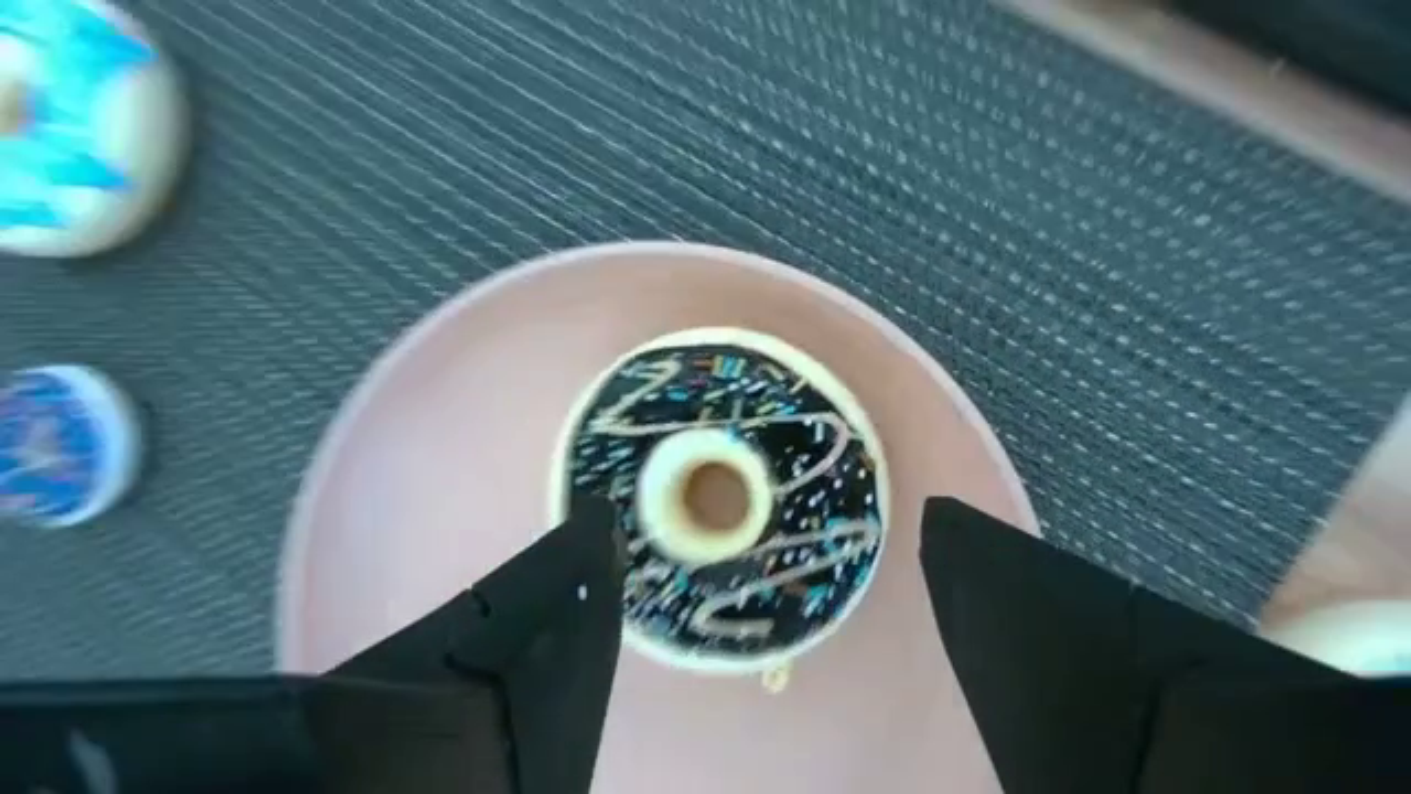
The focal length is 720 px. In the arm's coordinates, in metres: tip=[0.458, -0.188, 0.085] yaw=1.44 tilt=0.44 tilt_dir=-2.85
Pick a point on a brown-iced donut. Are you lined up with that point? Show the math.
Brown-iced donut: at (715, 497)
Where the gripper would land: (799, 495)
Error right in the picture ≈ -0.019 m
Error up in the picture ≈ 0.000 m
Picture right, in the arm's axes = (cos(yaw), sin(yaw)) = (cos(1.44), sin(1.44)) = (0.130, 0.991)
Picture up, in the arm's axes = (-sin(yaw), cos(yaw)) = (-0.991, 0.130)
Move = error right × picture right + error up × picture up = -0.019 × (0.130, 0.991) + 0.000 × (-0.991, 0.130) = (-0.002, -0.019) m
Goal = tip + move = (0.458, -0.188) + (-0.002, -0.019) = (0.456, -0.207) m
Length of the move = √((-0.002)² + (-0.019)²) = 0.019 m
Lined up (within 0.02 m)? 0.019 < 0.02, so yes
